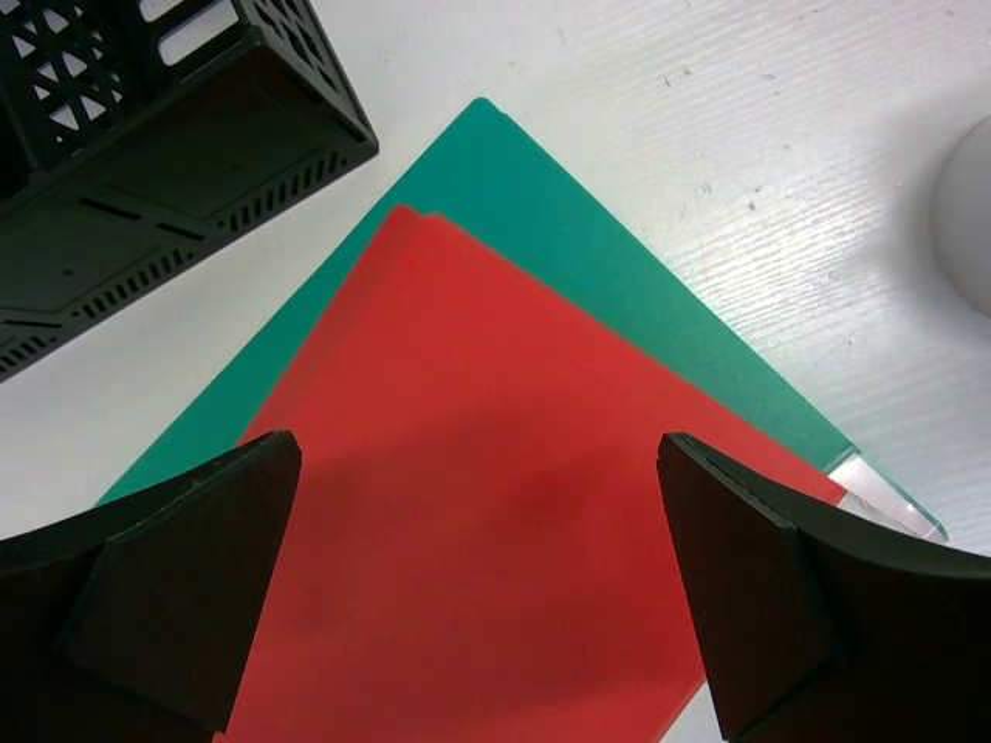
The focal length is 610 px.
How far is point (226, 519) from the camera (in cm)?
11.2
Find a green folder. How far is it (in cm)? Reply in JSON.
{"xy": [486, 177], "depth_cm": 24.8}
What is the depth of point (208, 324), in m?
0.27
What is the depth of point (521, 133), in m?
0.24
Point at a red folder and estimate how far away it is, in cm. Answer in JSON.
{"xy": [476, 587], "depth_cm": 23.1}
